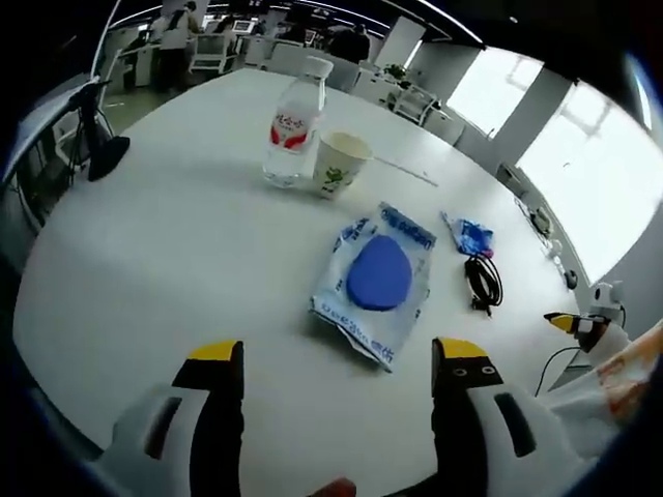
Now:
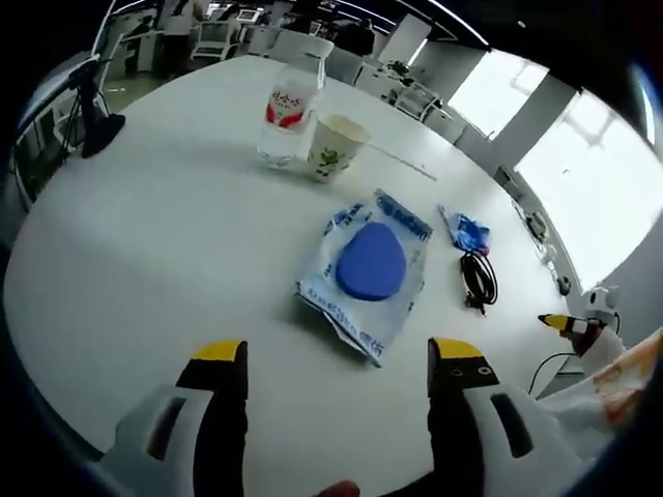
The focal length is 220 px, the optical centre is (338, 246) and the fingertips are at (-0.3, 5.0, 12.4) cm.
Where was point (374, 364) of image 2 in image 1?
[385, 370]
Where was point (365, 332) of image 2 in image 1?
[375, 341]
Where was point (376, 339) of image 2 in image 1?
[386, 346]
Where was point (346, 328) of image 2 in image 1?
[359, 339]
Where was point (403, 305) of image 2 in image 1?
[410, 313]
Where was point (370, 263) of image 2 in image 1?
[377, 275]
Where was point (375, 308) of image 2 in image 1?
[384, 317]
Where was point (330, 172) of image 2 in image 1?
[335, 189]
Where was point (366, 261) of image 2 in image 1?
[374, 274]
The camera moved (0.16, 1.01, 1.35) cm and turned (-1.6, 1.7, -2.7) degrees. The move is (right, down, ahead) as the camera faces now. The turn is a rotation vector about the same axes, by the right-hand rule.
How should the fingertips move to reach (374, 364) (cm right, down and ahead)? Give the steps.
Same point in image 1: (385, 370)
Lens distortion: too large to triangulate
Estimated depth ≈ 17.2 cm
Right of the camera ≈ 3.2 cm
Down from the camera ≈ 10.4 cm
Offset = (right, down, depth) − fingertips = (3.2, 10.4, 17.2) − (-0.3, 5.0, 12.4) = (3.5, 5.4, 4.8) cm
Between the fingers? no
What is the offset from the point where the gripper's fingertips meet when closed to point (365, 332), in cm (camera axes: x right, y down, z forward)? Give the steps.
Same point in image 1: (375, 341)
Lens distortion: small
Without the rotation = (375, 341) rotated by (1.6, -1.7, 2.7) degrees = (364, 335)
Shift in y = 335 − 332 = 3 px, too small to triangulate
Estimated depth ≈ 19.0 cm
Right of the camera ≈ 2.4 cm
Down from the camera ≈ 7.9 cm
Offset = (right, down, depth) − fingertips = (2.4, 7.9, 19.0) − (-0.3, 5.0, 12.4) = (2.7, 2.9, 6.6) cm
Between the fingers? no
